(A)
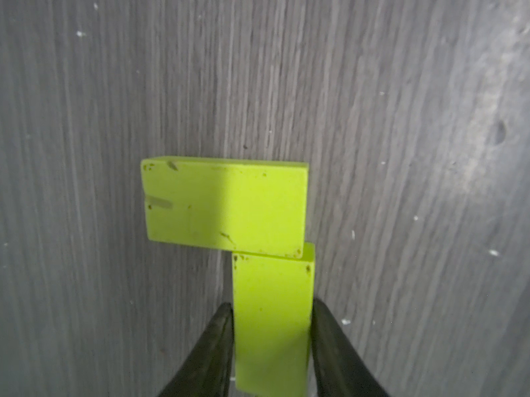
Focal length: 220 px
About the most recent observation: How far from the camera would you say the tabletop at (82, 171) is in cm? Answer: 10.5
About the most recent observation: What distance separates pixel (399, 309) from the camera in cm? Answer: 8.7
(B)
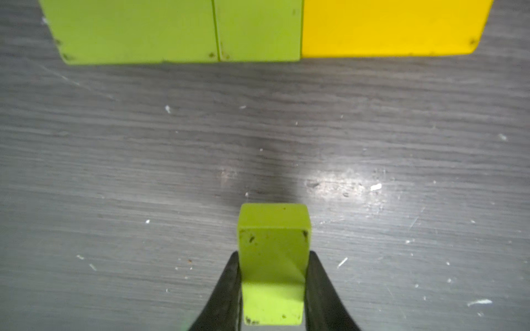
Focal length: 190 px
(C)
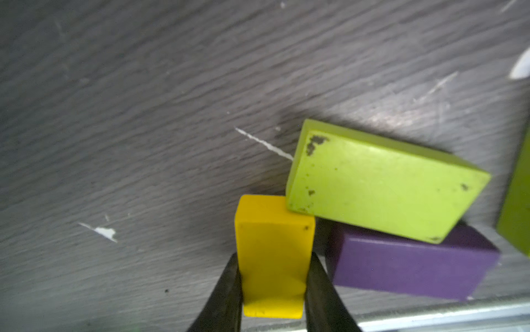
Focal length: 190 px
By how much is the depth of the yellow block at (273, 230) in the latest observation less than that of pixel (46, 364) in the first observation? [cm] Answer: 8.2
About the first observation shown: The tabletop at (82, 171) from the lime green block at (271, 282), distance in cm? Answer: 10.0
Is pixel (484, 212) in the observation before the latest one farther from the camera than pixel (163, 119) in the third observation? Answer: Yep
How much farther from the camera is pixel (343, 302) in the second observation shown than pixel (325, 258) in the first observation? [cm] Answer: 5.3
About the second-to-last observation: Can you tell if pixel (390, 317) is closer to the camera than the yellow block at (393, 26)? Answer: Nope
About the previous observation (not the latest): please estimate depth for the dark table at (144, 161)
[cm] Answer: 10.1
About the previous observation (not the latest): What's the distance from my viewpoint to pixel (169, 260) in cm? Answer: 13.2
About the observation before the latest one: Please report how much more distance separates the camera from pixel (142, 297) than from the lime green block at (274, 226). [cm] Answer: 7.8
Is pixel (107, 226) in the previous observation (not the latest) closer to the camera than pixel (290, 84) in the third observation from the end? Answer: Nope
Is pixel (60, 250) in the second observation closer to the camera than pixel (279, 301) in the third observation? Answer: Nope
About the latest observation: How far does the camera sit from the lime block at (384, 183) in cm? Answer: 6.1
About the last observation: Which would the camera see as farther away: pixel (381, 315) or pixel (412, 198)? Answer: pixel (381, 315)
